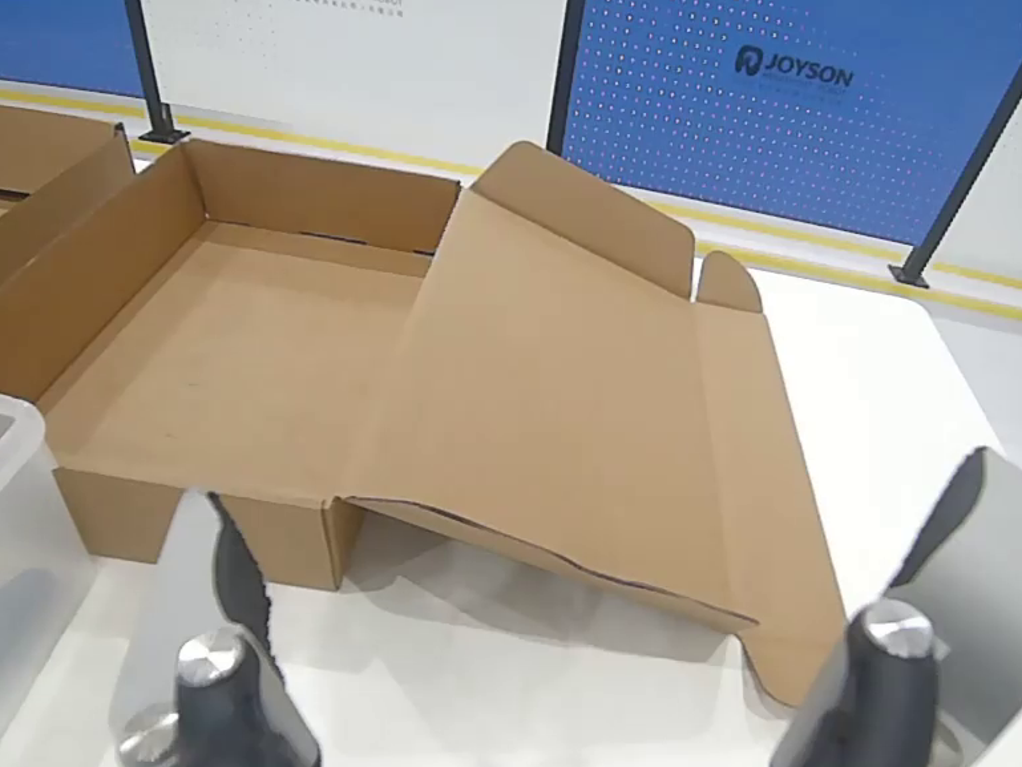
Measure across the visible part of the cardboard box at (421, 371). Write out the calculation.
Actual size: about 48.3 cm
Edge pixels: (7, 282), (801, 454)
Apparent size = sqrt((801 - 7)^2 + (454 - 282)^2) = 812 px
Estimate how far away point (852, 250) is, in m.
2.448
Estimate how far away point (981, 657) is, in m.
0.080
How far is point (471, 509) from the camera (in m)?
0.279
